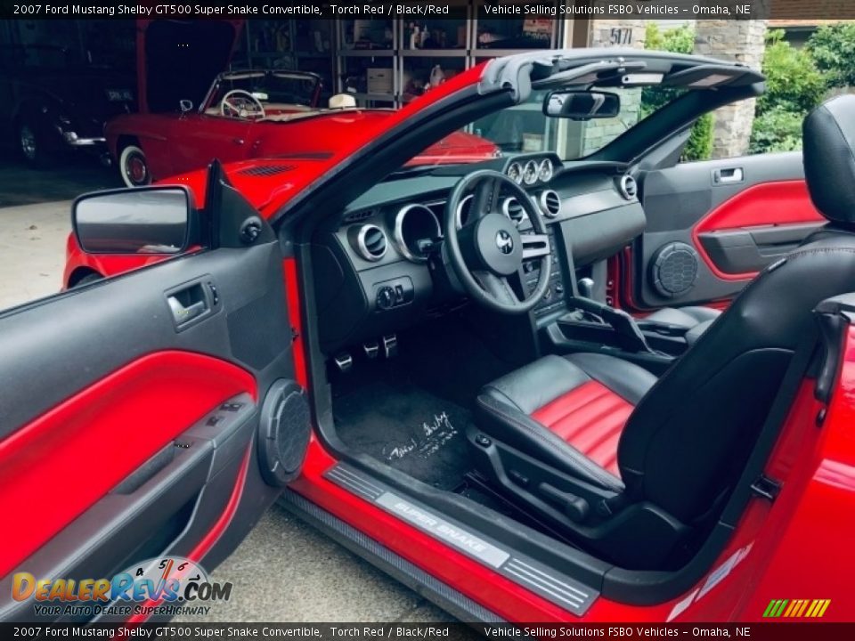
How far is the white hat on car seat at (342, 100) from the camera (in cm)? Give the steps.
Opposite edges: (328, 101), (356, 100)
True span ≈ 25.0 cm
Apparent span = √((356 − 328)² + (101 − 100)²) = 28 px
Focal length ≈ 690 px
Distance from the camera = focal length × true span / apparent span = 690 × 25.0 / 28 = 616.1 cm
